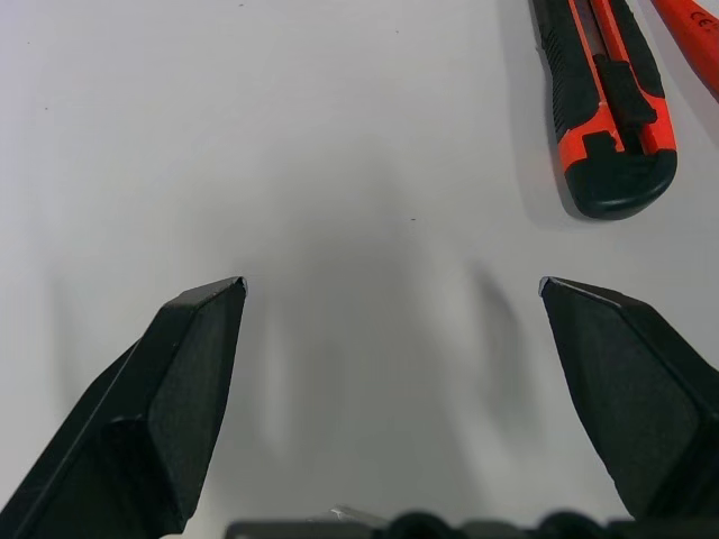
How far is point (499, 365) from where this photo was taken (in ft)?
0.452

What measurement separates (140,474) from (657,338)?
0.263ft

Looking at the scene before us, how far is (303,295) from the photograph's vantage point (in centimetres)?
14.5

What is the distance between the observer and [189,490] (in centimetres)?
7.0

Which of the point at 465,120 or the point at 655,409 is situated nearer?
the point at 655,409

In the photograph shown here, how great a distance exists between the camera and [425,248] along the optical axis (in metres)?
0.149

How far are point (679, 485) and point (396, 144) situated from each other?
0.127 metres

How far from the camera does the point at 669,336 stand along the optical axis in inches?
2.76

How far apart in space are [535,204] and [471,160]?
0.089 feet

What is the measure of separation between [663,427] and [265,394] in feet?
0.336

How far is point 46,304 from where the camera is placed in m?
0.146

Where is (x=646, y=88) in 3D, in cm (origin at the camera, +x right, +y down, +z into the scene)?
(9.9, -6.3, 15.1)

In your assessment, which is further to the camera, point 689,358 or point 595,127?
point 595,127

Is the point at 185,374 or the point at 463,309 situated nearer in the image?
the point at 185,374

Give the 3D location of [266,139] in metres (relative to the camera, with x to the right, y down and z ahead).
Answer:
(-0.033, -0.048, 0.162)

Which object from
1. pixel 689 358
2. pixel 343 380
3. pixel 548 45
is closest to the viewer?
pixel 689 358

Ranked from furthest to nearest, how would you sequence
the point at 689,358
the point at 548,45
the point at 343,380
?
the point at 548,45 > the point at 343,380 > the point at 689,358

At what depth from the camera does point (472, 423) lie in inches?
5.24

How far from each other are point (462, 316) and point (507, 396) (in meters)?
0.028

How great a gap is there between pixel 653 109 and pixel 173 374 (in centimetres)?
16.6

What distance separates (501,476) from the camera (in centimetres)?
12.8

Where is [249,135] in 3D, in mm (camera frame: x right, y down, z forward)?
(-39, -50, 163)

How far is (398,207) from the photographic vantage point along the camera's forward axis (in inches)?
6.03
